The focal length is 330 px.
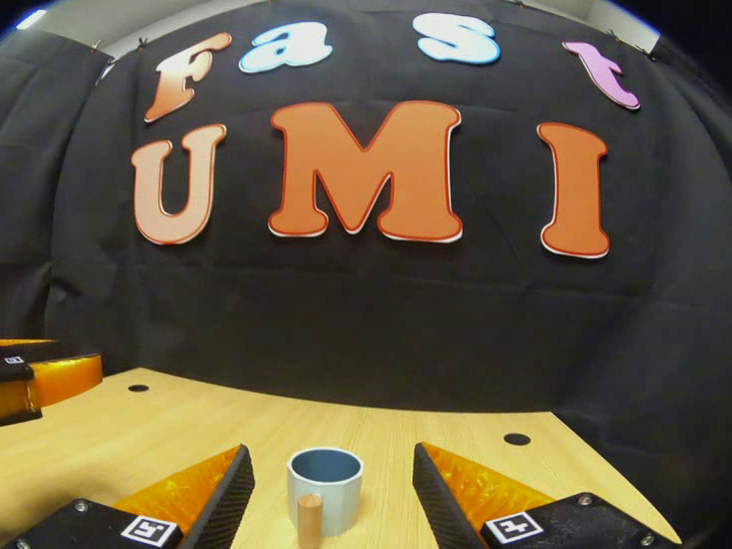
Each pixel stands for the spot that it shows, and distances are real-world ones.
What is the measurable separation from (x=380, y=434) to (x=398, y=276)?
34.5cm

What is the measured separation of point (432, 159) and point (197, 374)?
0.817 meters

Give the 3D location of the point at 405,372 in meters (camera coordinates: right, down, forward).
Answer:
(0.089, 0.237, 0.667)

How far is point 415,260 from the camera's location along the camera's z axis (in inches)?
24.40

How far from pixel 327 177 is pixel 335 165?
0.032 m

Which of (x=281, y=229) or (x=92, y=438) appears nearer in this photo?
(x=92, y=438)

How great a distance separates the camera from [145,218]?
27.48 inches

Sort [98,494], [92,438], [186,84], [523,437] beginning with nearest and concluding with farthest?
[98,494] < [92,438] < [523,437] < [186,84]

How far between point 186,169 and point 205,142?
0.296ft

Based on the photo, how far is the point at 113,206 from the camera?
0.702 meters

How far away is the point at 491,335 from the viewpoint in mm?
622

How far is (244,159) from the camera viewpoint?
62.9cm

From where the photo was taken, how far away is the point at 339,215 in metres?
0.622

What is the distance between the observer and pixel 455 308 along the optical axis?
624 millimetres

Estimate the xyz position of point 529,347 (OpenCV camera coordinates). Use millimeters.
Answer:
(354, 162, 610)

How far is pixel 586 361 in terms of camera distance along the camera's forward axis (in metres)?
0.582

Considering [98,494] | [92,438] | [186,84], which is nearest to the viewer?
[98,494]

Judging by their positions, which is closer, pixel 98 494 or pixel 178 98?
pixel 98 494

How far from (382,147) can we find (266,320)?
483 mm

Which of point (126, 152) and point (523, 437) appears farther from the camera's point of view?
point (126, 152)

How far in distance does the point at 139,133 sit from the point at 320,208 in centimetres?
63.2

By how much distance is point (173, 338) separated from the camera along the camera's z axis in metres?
0.742

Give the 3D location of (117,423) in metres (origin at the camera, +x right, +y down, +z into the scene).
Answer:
(-0.453, 0.299, 0.398)
